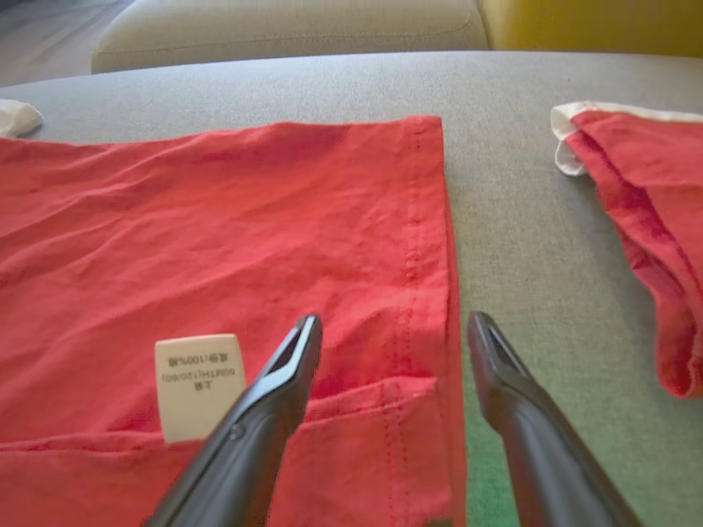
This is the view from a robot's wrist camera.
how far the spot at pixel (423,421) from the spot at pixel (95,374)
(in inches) 4.8 in.
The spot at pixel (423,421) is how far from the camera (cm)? 10.9 cm.
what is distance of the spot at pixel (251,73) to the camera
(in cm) 30.0 cm.
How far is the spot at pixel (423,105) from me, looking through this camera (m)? 0.238 m.
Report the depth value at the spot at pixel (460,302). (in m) 0.145 m.
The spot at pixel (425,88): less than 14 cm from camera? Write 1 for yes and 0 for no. 0
